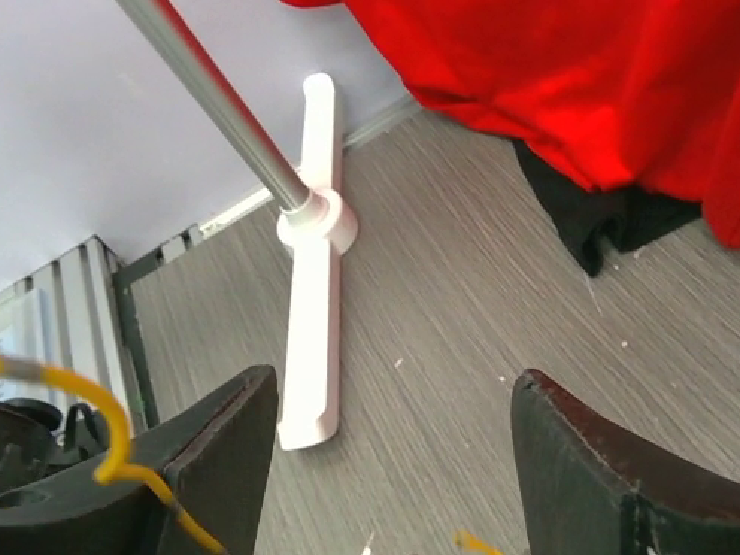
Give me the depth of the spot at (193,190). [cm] Its depth is about 64.0cm.
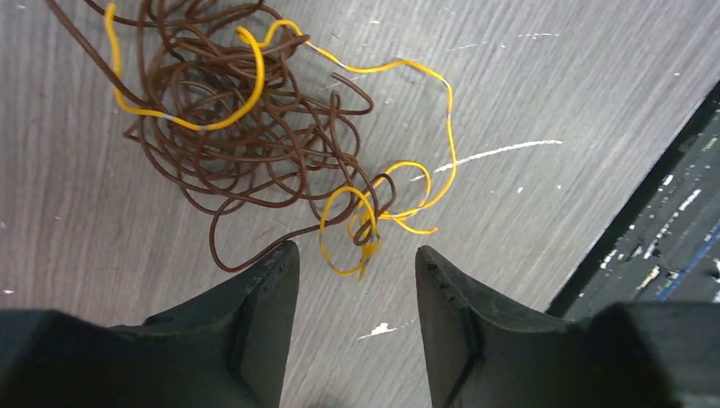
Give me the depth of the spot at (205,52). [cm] Its depth is about 13.9cm.
